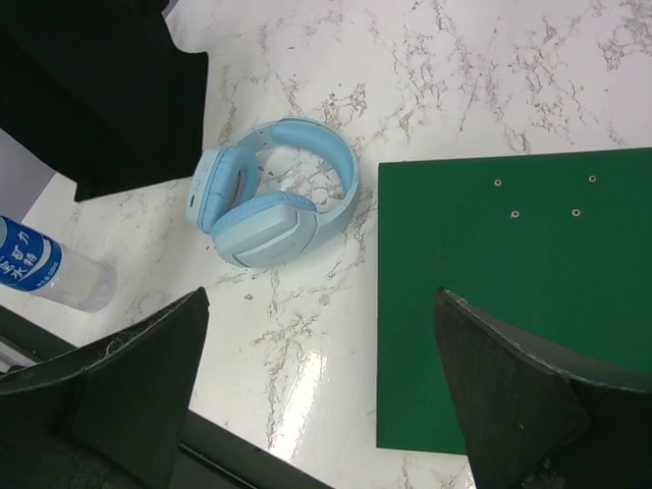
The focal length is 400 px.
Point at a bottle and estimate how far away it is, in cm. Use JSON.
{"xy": [42, 267], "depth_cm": 42.1}
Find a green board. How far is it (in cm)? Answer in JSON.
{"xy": [560, 274], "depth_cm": 36.3}
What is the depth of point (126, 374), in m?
0.089
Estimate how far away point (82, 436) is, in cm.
7.3
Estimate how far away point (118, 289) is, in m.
0.526
